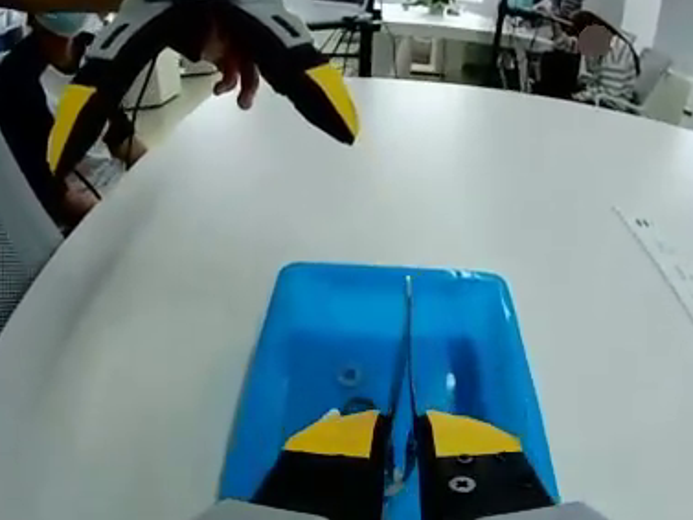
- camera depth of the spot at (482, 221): 33cm
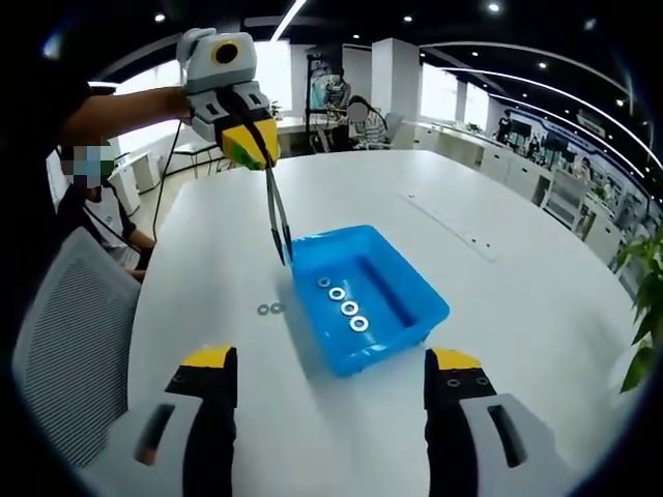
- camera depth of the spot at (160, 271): 29cm
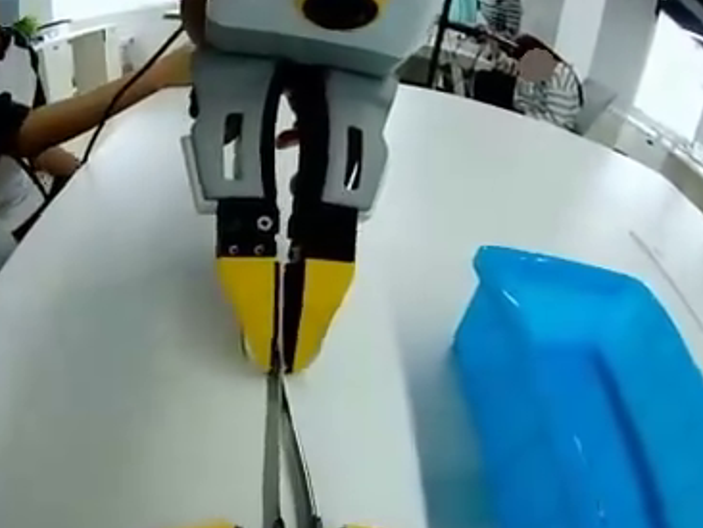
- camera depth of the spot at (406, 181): 34cm
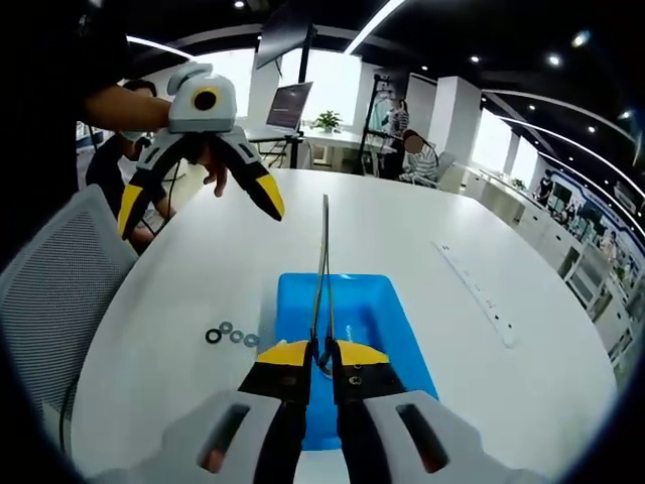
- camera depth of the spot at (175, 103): 14cm
